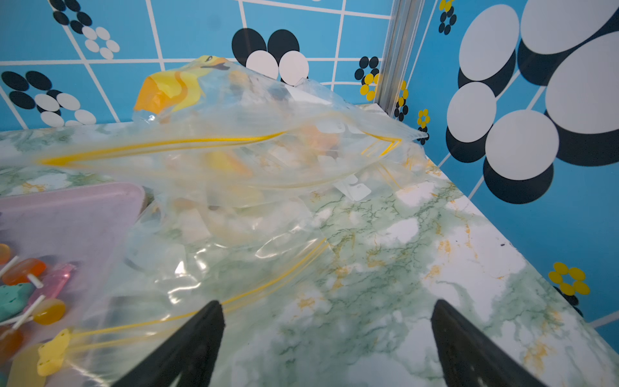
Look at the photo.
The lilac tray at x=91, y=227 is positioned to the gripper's left.
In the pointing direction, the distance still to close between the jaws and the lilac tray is 0.10m.
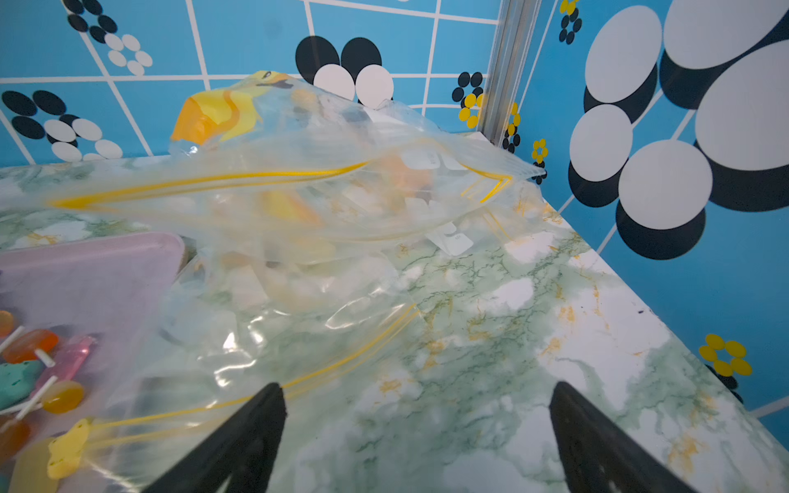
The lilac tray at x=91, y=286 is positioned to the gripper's left.
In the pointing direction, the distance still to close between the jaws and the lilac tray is 0.10m.
